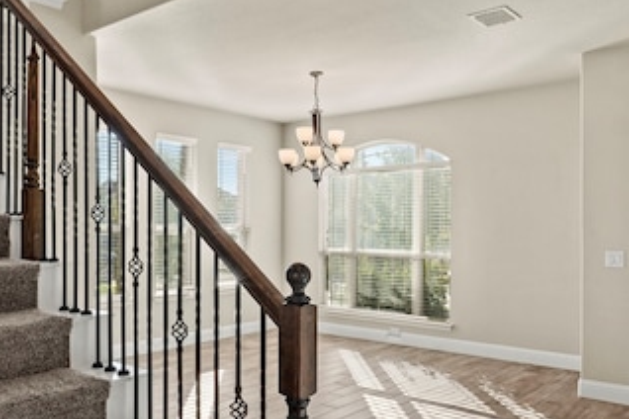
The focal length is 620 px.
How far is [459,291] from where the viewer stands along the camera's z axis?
664cm

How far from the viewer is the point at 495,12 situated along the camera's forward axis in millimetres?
4148

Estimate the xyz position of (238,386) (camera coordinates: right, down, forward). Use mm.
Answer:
(-238, 546, 1881)

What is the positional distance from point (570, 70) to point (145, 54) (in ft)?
12.1

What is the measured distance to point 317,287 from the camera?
25.5 ft

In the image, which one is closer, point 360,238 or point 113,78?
point 113,78

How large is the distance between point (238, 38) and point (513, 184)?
326cm

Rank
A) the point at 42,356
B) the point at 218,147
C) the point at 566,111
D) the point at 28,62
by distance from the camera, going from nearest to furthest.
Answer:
the point at 42,356 → the point at 28,62 → the point at 566,111 → the point at 218,147

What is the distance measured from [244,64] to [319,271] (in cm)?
325

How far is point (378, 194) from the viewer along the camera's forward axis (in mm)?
7387

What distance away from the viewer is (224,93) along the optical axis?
646cm

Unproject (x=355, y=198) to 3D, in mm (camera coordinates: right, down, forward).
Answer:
(478, -128, 7567)

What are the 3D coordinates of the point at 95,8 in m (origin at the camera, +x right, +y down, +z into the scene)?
(-1.61, -1.47, 4.47)

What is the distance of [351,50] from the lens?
4954mm

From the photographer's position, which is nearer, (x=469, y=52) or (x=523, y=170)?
(x=469, y=52)

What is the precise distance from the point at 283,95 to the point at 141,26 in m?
2.38

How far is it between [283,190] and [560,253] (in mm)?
3539

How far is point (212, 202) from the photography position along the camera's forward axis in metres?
7.26

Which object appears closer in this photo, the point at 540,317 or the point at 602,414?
the point at 602,414

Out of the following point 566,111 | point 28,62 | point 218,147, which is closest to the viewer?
point 28,62

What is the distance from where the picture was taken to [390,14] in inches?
164

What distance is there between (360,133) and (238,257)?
5.85 m

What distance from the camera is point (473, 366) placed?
19.7 ft
